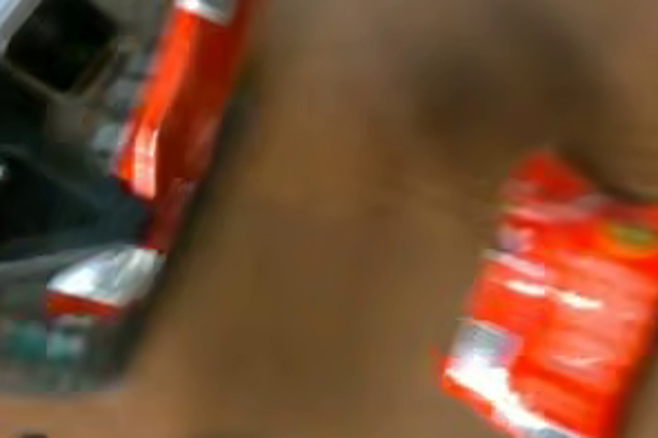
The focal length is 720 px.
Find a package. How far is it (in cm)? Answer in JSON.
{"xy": [592, 259], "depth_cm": 36.2}
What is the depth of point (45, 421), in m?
0.685
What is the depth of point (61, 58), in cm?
29.2
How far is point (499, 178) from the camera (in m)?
0.466
